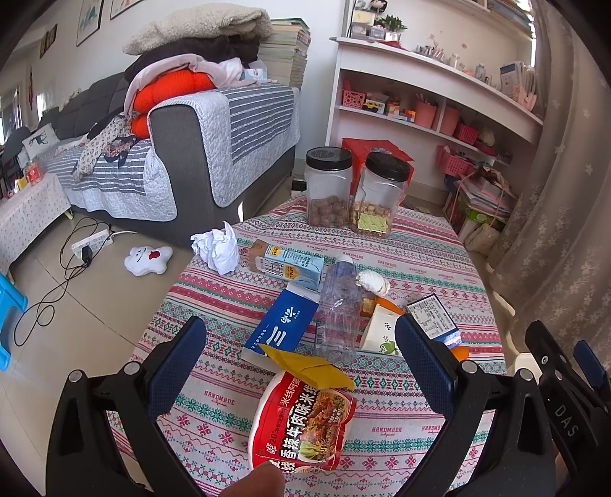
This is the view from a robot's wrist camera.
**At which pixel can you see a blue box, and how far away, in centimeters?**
(282,325), 27.8 cm

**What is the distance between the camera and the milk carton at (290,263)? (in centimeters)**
34.7 cm.

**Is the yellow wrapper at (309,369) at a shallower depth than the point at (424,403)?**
Yep.

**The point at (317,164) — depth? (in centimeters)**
41.2 cm.

